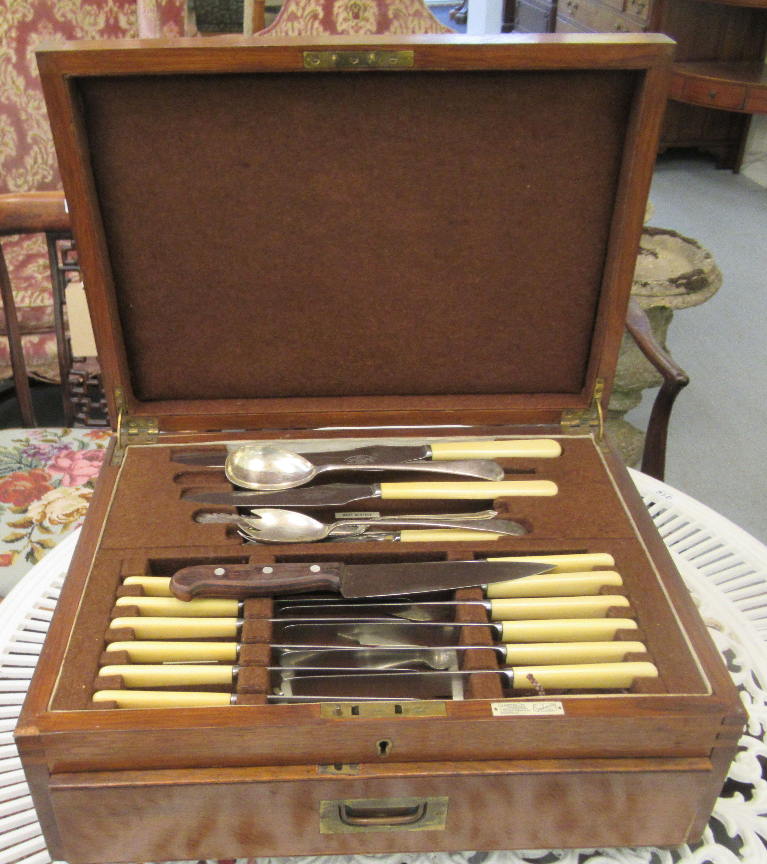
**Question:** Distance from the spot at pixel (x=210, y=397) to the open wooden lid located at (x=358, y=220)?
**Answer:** That's roughly 0.195 meters.

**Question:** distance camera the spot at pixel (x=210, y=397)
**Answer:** Roughly 1.002 meters from the viewpoint.

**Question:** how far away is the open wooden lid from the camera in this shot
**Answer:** Approximately 0.926 meters.

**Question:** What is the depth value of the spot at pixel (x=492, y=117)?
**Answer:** 0.885 meters, roughly.

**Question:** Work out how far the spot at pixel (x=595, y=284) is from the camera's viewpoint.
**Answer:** The depth is 0.957 meters.

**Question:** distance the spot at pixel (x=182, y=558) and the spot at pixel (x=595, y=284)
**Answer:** About 0.380 meters.

